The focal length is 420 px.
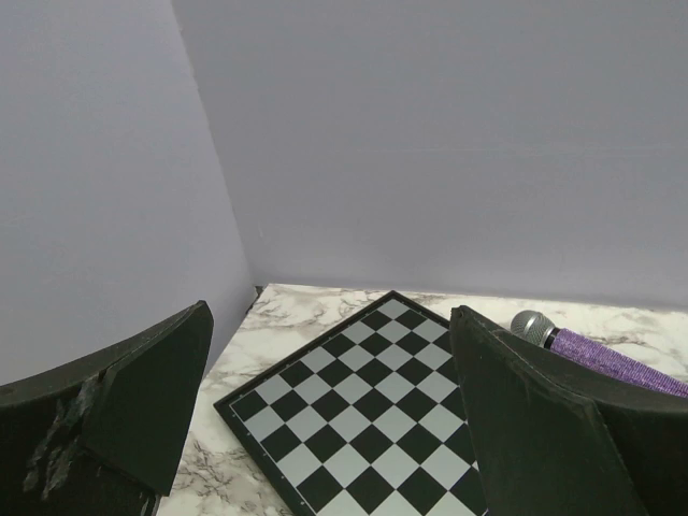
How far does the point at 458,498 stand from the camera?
393 millimetres

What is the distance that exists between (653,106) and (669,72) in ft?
0.12

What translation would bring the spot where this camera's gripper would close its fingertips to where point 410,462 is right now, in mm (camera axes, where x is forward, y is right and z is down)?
(278, 71, 185)

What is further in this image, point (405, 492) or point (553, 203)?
point (553, 203)

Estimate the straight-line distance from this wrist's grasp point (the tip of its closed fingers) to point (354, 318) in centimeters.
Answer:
48.8

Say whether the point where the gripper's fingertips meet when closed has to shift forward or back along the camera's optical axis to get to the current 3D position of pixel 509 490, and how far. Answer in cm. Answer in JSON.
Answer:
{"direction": "back", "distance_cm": 5.3}

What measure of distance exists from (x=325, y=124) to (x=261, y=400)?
1.241ft

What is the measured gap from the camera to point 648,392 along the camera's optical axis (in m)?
0.08

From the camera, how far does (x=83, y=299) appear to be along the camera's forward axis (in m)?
0.43

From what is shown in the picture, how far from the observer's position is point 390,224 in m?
0.65

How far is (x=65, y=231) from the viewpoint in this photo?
41.1 cm

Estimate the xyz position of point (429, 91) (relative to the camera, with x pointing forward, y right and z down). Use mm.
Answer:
(531, 105, -217)

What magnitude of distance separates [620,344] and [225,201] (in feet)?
2.02

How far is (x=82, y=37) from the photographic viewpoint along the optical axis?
41.9cm

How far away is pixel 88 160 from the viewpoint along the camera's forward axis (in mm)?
433

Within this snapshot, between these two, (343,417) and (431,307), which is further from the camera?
(431,307)

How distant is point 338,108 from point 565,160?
30.5 centimetres

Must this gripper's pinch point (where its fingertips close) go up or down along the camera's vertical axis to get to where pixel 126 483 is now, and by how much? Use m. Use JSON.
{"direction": "down", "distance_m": 0.031}

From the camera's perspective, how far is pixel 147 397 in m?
0.10

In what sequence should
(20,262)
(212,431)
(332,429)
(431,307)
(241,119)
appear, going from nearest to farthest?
(20,262) < (332,429) < (212,431) < (241,119) < (431,307)

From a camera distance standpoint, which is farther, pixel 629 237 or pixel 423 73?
pixel 629 237

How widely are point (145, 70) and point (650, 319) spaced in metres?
0.75

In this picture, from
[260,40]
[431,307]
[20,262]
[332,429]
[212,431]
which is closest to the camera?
[20,262]

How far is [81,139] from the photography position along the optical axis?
42.3 centimetres

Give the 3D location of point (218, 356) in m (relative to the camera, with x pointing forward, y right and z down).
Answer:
(0.685, -0.209, 0.152)

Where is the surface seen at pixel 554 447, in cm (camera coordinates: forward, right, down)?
(7.4, 3.7, 3.3)

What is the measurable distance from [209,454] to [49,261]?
0.27m
